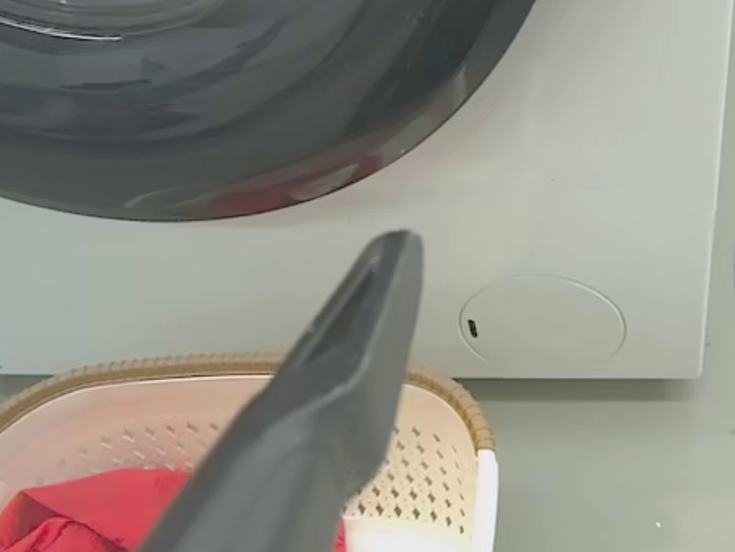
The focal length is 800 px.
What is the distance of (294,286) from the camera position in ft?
1.838

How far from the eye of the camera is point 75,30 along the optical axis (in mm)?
452

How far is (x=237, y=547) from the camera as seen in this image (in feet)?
0.237

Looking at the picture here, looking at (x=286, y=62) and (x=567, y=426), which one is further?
(x=567, y=426)

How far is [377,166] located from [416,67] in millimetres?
71

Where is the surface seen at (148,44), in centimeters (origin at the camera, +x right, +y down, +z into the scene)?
(-10.4, -11.5, 43.9)

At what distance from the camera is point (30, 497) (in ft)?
1.612

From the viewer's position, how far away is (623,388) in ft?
1.937

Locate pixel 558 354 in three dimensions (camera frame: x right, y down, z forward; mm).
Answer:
(130, 56, 554)

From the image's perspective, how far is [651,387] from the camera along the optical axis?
1.914 ft

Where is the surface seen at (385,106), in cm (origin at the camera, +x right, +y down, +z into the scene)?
(0.9, -8.4, 40.8)

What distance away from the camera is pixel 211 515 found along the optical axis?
75 millimetres

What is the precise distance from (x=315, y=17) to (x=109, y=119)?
0.127 metres

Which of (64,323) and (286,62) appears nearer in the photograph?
(286,62)

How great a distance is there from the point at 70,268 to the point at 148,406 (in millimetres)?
125

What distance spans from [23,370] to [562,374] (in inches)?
16.06

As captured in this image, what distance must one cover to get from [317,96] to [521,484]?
0.303 m

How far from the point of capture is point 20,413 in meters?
0.523

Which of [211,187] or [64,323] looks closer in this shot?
[211,187]

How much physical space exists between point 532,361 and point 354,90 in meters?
0.250

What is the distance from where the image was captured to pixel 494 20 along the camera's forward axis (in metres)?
0.363
